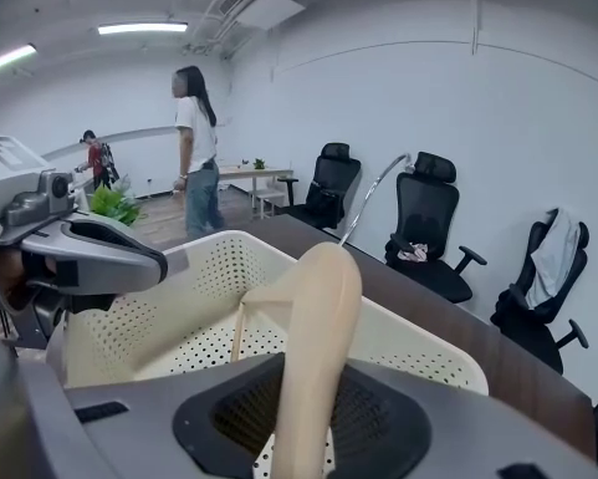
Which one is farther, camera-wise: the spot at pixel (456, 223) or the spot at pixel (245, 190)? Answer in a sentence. The spot at pixel (245, 190) is the farther one.
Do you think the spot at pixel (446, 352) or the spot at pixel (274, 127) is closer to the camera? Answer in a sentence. The spot at pixel (446, 352) is nearer.
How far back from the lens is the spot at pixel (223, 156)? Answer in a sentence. That's 4.61 m.
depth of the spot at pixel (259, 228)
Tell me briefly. Maybe 0.67 m.
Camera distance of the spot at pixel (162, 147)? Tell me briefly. Close to 3.31 m.
